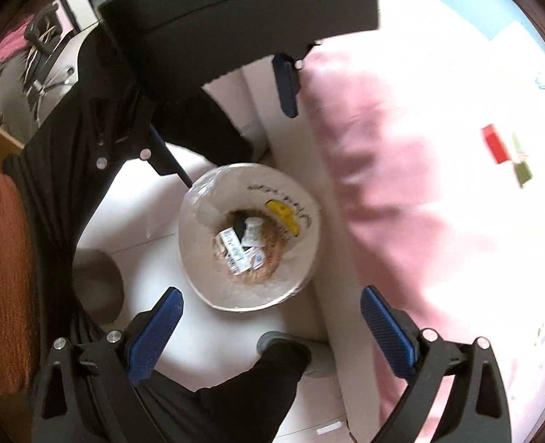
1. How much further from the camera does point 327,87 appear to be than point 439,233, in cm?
4.0
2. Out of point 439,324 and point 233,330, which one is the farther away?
point 233,330
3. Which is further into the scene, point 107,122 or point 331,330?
point 331,330
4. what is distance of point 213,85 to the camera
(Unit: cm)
74.2
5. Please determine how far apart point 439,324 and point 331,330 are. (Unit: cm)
49.1
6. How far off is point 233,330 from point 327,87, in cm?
62.4
